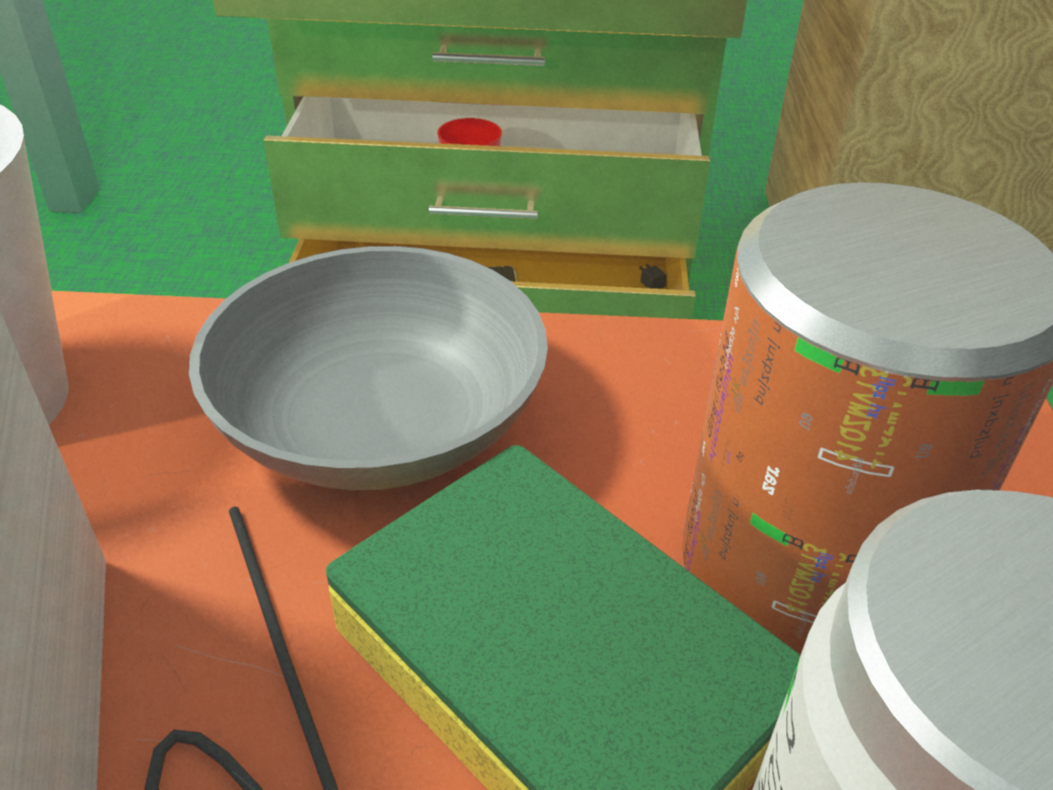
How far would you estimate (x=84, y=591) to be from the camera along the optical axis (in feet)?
0.829

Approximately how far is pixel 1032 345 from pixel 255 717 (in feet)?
0.661

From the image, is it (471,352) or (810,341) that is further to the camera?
(471,352)

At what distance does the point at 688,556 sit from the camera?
27.5cm

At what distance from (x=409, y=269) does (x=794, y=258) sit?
17.5cm

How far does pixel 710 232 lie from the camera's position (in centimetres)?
172.1

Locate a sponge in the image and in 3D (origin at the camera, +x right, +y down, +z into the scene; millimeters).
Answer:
(559, 641), at (8, 60, 234)

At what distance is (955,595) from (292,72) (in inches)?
50.67

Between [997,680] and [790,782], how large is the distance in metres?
0.040

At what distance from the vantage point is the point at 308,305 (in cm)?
34.8

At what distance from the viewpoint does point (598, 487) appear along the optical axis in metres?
0.309

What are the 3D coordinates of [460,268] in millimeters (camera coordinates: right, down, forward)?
(-24, -46, 346)

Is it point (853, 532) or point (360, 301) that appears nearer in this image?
point (853, 532)

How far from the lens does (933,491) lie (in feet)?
0.688

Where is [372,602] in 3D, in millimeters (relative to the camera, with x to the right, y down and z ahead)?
(-39, 52, 241)

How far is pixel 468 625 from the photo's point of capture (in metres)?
0.237

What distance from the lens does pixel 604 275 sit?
1579 mm

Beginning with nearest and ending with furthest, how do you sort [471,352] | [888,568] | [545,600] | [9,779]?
1. [888,568]
2. [9,779]
3. [545,600]
4. [471,352]
